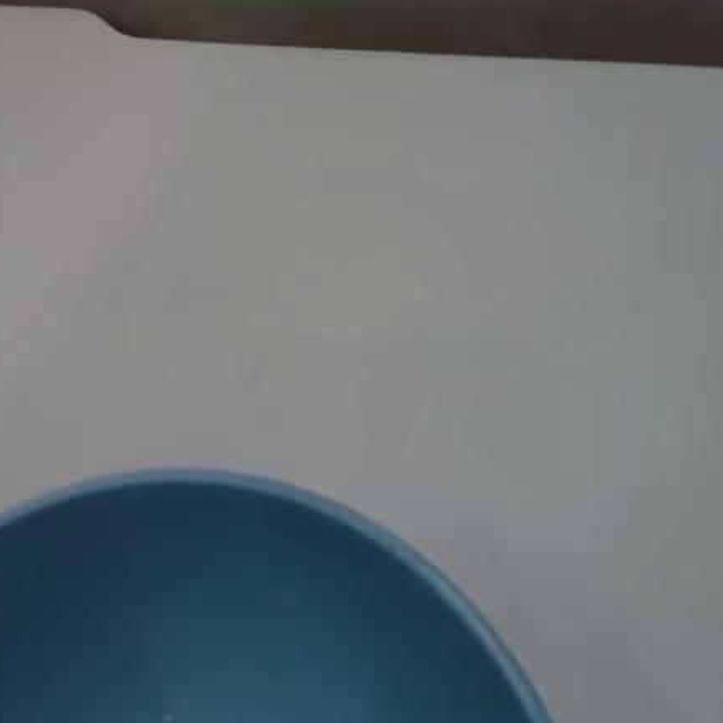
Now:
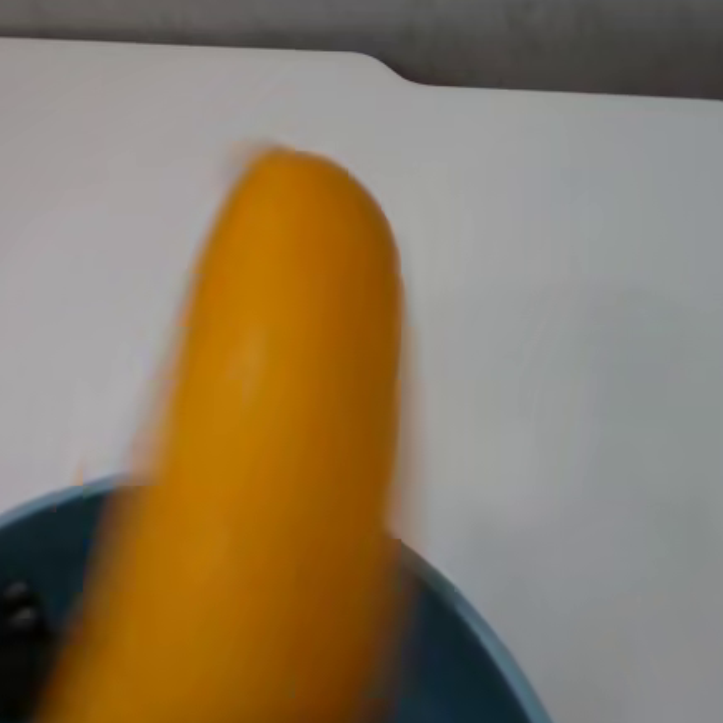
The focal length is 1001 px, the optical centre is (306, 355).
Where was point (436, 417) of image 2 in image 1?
[113, 318]
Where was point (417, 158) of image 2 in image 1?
[122, 99]
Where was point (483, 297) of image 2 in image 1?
[167, 215]
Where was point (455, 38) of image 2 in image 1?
out of view
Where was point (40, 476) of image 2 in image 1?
out of view
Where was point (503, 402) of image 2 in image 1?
[174, 302]
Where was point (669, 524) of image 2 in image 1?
[300, 393]
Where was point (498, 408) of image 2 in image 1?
[169, 308]
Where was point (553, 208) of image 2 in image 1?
[237, 139]
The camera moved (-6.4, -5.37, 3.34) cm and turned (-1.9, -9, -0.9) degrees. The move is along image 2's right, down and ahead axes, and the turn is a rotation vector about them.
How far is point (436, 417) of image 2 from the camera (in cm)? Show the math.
In image 1: (113, 318)
Lens distortion: small
Without the rotation = (113, 318) rotated by (1.9, 9, 0.9) degrees = (273, 284)
Shift in x = 273 - 436 = -163 px
Pixels from centre = 273 - 306 = -33 px
Depth = (focal length * move right - pixels from centre * move ahead) / shift = (1001 * (-6.4) - (-33) * 3.34) / (-163) = (-6406.4 - (-110.22)) / (-163) = -6296.18 / (-163) = 38.6 cm
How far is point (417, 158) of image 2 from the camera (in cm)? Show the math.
In image 1: (122, 99)
Lens distortion: small
Without the rotation = (122, 99) rotated by (1.9, 9, 0.9) degrees = (285, 66)
Shift in x = 285 - 417 = -132 px
Pixels from centre = 285 - 306 = -21 px
Depth = (focal length * move right - pixels from centre * move ahead) / shift = (1001 * (-6.4) - (-21) * 3.34) / (-132) = (-6406.4 - (-70.14)) / (-132) = -6336.26 / (-132) = 48.0 cm
